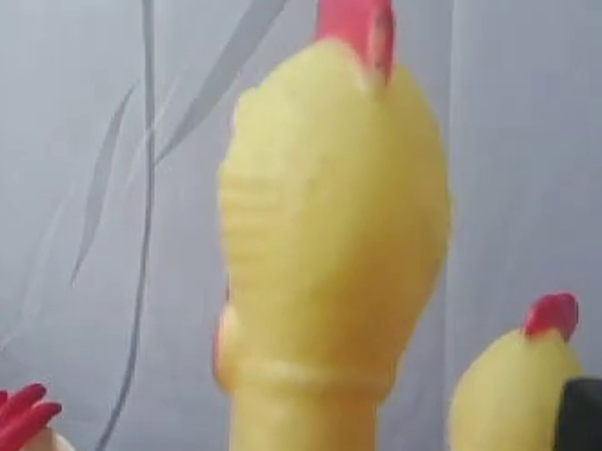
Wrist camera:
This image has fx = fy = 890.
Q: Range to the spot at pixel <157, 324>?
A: about 19.5 inches
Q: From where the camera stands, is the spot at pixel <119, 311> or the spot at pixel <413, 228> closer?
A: the spot at pixel <413, 228>
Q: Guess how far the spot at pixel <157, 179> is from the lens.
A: about 17.6 inches
